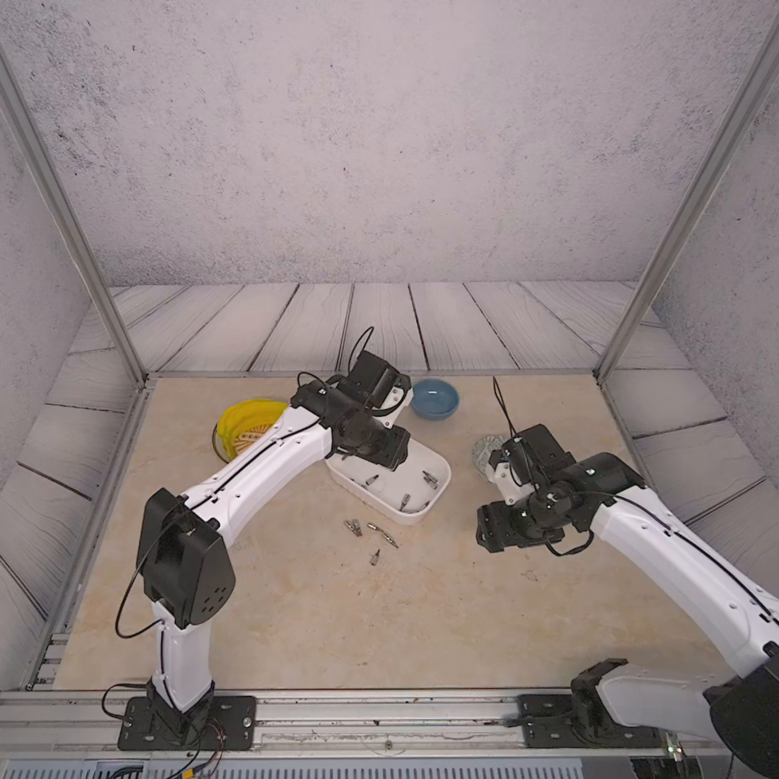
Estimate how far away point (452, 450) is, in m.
1.07
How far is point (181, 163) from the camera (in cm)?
88.9
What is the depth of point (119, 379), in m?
1.20
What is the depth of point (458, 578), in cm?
89.7
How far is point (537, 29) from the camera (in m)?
0.74
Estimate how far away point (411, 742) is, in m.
0.73
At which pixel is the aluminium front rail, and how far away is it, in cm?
(298, 736), 73.6 cm
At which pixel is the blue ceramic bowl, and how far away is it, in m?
(432, 400), 1.161 m
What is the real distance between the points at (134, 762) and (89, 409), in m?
0.66
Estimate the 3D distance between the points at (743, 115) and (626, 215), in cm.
21.3
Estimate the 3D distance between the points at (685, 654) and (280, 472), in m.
0.77
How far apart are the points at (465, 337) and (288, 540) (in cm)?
63.2
